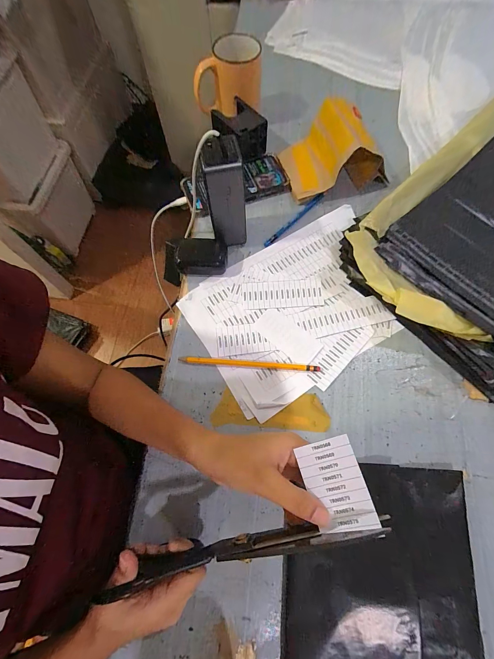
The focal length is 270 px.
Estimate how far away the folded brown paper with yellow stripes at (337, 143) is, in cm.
43.3
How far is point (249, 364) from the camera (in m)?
0.363
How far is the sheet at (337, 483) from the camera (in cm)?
20.7
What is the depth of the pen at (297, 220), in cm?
43.6
